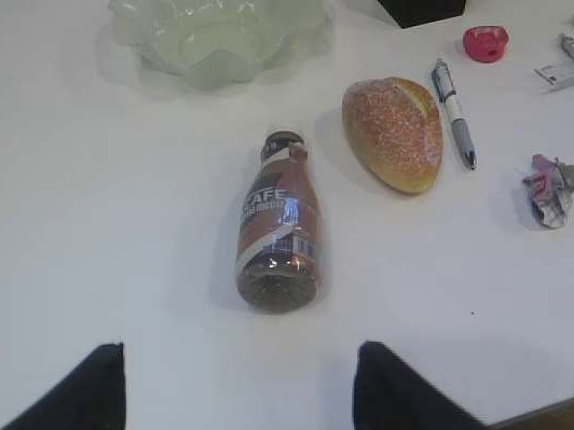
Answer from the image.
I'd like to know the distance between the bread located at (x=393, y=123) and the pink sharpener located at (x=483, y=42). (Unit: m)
0.199 m.
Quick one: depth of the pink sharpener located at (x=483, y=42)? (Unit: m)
0.519 m.
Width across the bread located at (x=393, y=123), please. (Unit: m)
0.070 m.
